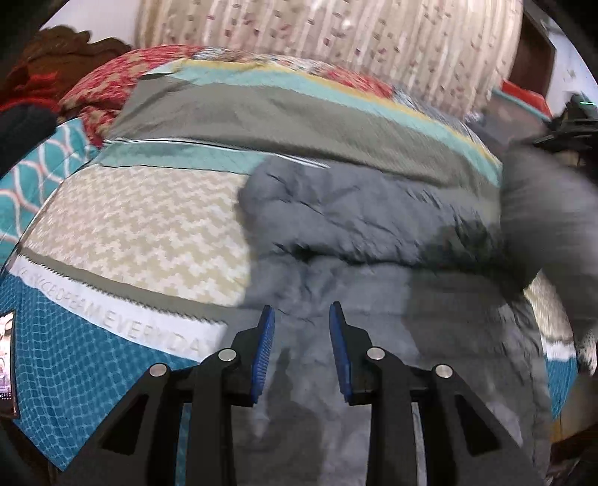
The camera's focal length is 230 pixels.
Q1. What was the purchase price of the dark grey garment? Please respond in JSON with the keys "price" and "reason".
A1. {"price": null, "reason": "The purchase price cannot be determined from the photo."}

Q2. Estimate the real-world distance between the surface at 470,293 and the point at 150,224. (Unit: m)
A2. It comes to 0.473 m.

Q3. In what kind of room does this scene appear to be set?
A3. A bedroom

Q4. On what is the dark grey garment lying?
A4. On a patterned bedspread

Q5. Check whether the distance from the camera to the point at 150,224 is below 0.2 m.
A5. no

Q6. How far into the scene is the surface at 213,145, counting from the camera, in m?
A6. I'd say 0.436 m.

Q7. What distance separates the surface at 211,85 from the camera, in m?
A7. That's 0.469 m.

